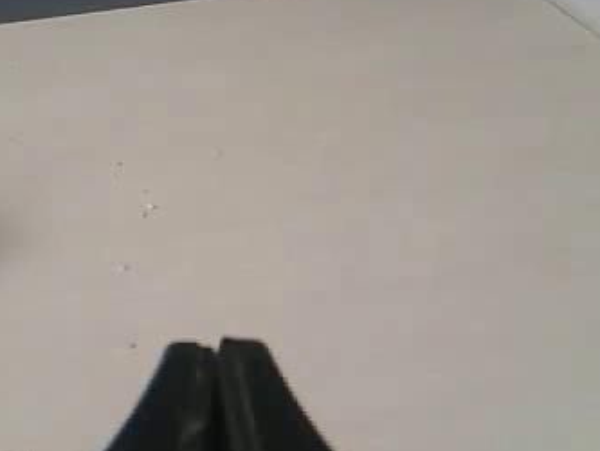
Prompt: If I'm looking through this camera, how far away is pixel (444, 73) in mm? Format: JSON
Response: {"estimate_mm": 545}

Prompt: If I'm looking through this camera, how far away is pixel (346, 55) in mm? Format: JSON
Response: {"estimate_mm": 565}

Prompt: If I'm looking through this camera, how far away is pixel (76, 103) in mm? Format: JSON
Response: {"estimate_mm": 521}

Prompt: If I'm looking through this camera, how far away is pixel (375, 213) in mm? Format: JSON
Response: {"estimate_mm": 435}

